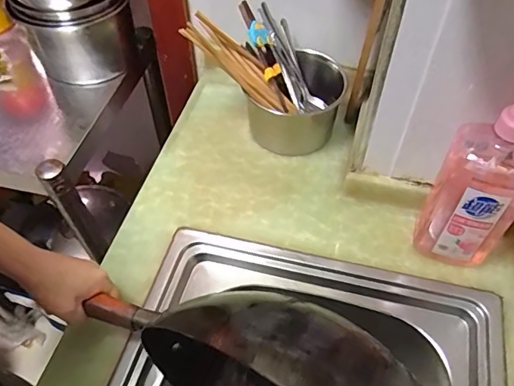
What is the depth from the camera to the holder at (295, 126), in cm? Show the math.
Edges: (301, 48), (301, 156)
Physical span across the line of sight ≈ 16.8 cm
Span in the image = 156 - 48 = 108 px
Focal length ≈ 450 px
Distance from the camera = focal length * physical span / span in the image = 450 * 16.8 / 108 = 70.0 cm
